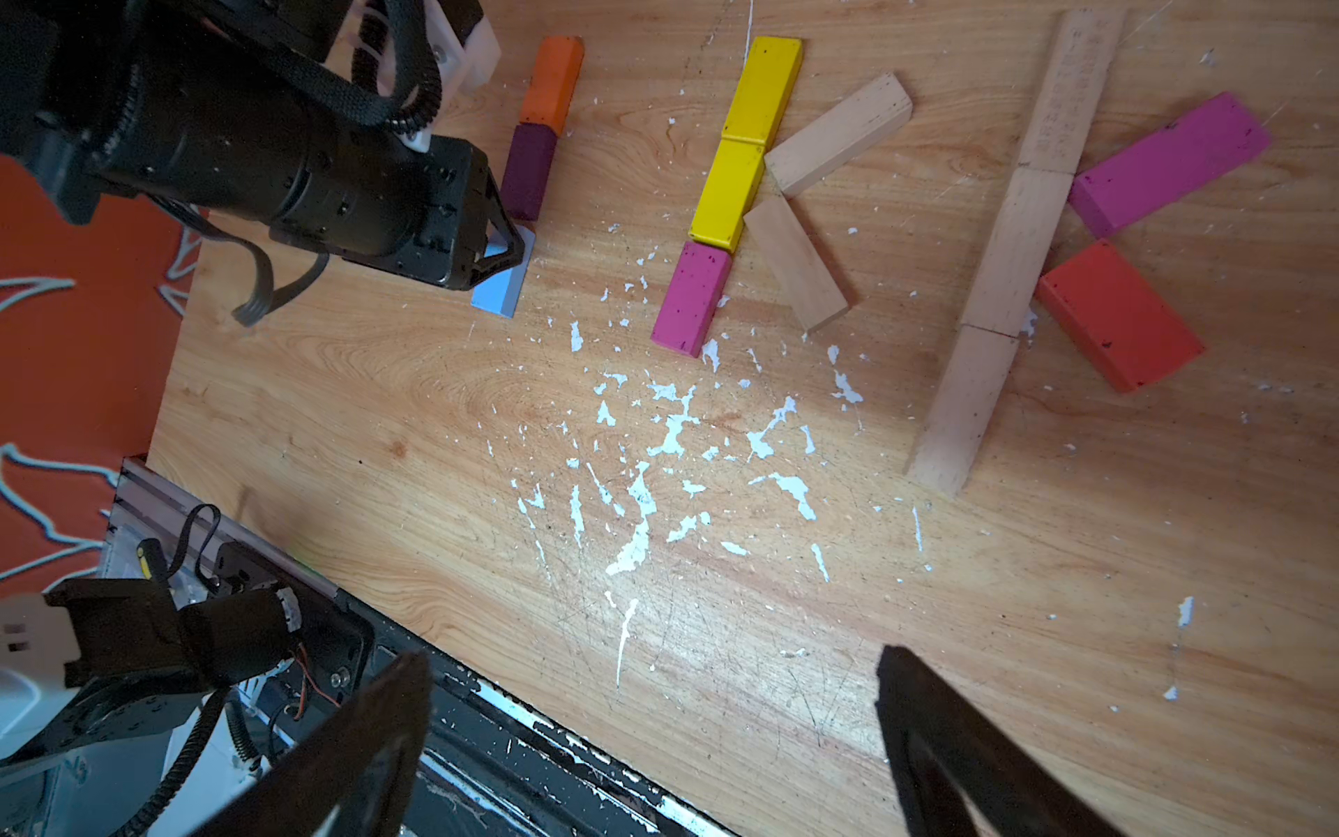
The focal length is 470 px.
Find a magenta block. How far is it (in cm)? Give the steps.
Location: (1164, 178)
Edges: (1150, 135), (1184, 195)
Size in pixels = √((1184 − 1150)² + (195 − 135)²) = 69 px
Real size ≈ 2.9 cm
Depth = focal length × real size / size in pixels = 470 × 2.9 / 69 = 19.8 cm
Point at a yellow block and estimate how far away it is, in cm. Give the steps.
Location: (774, 56)
Edges: (740, 81), (788, 98)
Size in pixels = √((788 − 740)² + (98 − 81)²) = 51 px
Real size ≈ 3.1 cm
Depth = focal length × real size / size in pixels = 470 × 3.1 / 51 = 28.6 cm
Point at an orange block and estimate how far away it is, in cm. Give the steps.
Location: (560, 56)
Edges: (541, 123), (565, 37)
Size in pixels = √((565 − 541)² + (123 − 37)²) = 89 px
Real size ≈ 6.1 cm
Depth = focal length × real size / size in pixels = 470 × 6.1 / 89 = 32.2 cm
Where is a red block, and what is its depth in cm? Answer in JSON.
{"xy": [1118, 321], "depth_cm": 20.9}
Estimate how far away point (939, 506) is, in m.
0.239
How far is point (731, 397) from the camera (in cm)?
28.3
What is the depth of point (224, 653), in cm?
32.5
